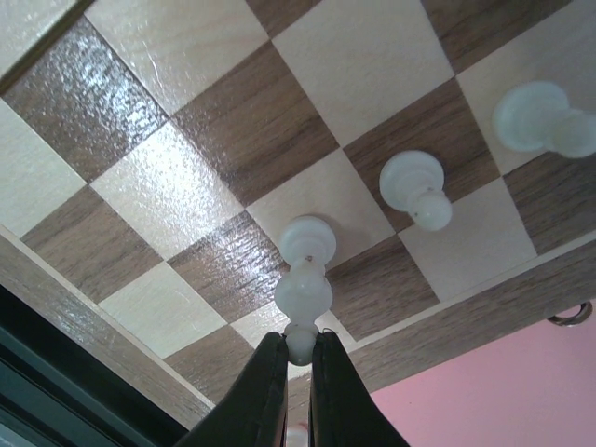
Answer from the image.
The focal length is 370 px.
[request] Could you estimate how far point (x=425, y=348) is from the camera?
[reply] approximately 12.4 cm
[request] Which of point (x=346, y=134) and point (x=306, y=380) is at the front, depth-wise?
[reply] point (x=346, y=134)
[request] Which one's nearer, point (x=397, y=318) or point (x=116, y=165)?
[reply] point (x=116, y=165)
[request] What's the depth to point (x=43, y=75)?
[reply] approximately 8.5 cm
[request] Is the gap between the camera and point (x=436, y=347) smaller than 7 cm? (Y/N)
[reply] N
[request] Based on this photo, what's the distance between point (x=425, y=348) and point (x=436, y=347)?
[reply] approximately 0.4 cm
